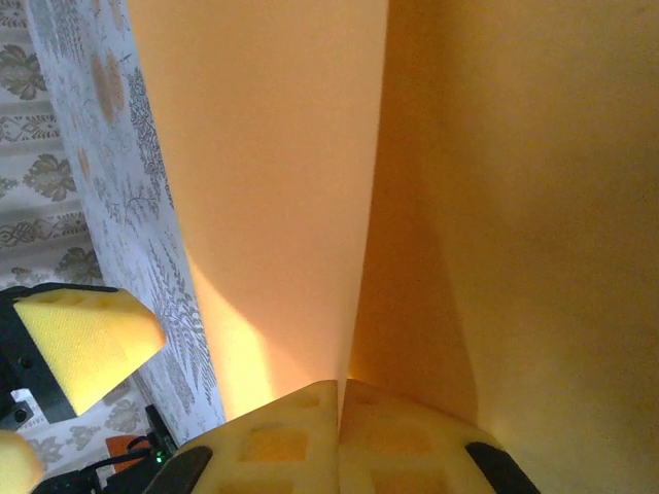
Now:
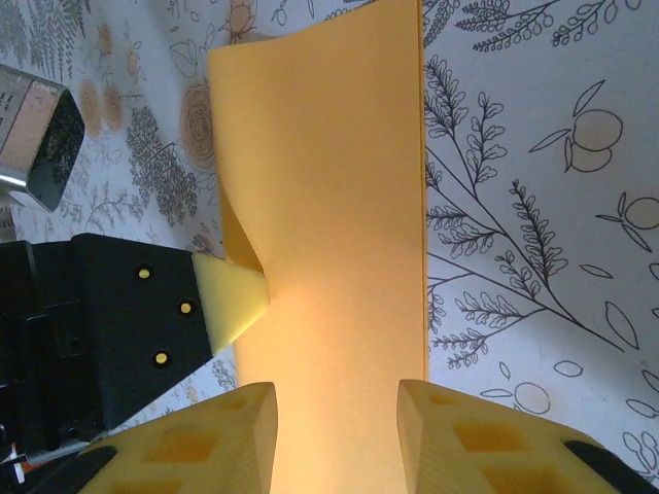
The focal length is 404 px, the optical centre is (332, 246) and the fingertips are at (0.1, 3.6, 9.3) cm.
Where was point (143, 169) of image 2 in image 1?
[149, 152]
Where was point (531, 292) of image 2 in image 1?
out of view
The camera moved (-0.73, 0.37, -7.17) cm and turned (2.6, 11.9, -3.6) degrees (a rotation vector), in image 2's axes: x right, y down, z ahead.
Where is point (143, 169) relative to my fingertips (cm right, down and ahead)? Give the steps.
Same point in image 1: (149, 152)
Lens distortion: small
With the camera's turn undone = (149, 152) rotated by (-2.6, -11.9, 3.6) degrees = (45, 145)
Disparity in x = 45 - 143 = -98 px
Pixels from centre = 45 - 332 = -287 px
Depth = (focal length × move right - pixels from centre × move ahead) / disparity = (404 × (-0.73) - (-287) × (-7.17)) / (-98) = (-294.92 - 2057.79) / (-98) = -2352.71 / (-98) = 24.0 cm
Right of the camera ≈ -11.4 cm
Down from the camera ≈ -4.7 cm
Offset = (right, down, depth) - fingertips = (-11.4, -4.7, 24.0) - (0.1, 3.6, 9.3) = (-11.5, -8.3, 14.7) cm
Would the fingertips close on that exact spot? no
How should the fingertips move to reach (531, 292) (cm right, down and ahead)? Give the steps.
Same point in image 1: out of view, so can't triangulate
Depth by eye ≈ 10.3 cm
Right of the camera = (x - centre x) × depth / focal length = (531 - 332) × 10.3 / 404 = 5.1 cm
Down from the camera = (y - centre y) × depth / focal length = (292 - 246) × 10.3 / 404 = 1.2 cm
Offset = (right, down, depth) - fingertips = (5.1, 1.2, 10.3) - (0.1, 3.6, 9.3) = (5.0, -2.4, 1.0) cm
Would the fingertips close on that exact spot? no
